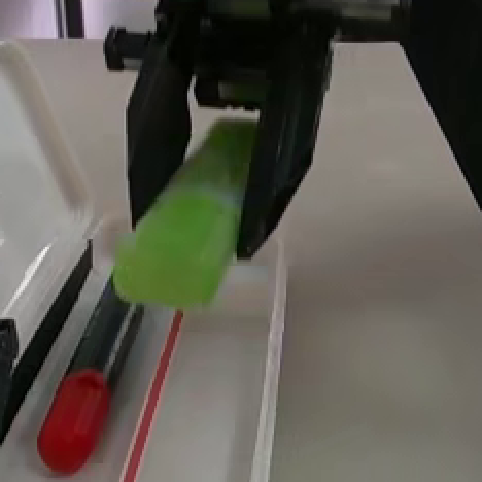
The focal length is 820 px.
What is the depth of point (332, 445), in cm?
24.5
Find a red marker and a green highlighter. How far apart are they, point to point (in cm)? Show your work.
Red marker: at (81, 406), depth ≈ 24.4 cm
Green highlighter: at (174, 262), depth ≈ 21.0 cm
Offset across the image ≈ 5.2 cm
Depth offset = 24.4 - 21.0 = 3.4 cm
Total distance = √(offset across the image² + depth offset²) = √(5.2² + 3.4²) = 6.2 cm
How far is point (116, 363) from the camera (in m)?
0.265
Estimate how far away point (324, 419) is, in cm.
25.6
